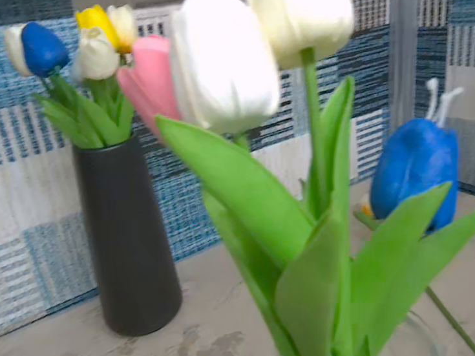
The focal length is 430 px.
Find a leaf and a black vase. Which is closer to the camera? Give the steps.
Leaf: at (242, 184), depth ≈ 12.9 cm
Black vase: at (130, 251), depth ≈ 47.1 cm
Compare the depths: 12.9 < 47.1
Answer: leaf
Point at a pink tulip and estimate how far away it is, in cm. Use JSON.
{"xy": [143, 79], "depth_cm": 15.4}
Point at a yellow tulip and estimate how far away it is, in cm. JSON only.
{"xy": [91, 17], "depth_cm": 40.3}
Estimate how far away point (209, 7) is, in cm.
13.5
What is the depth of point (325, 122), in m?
0.163
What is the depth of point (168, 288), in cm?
51.4
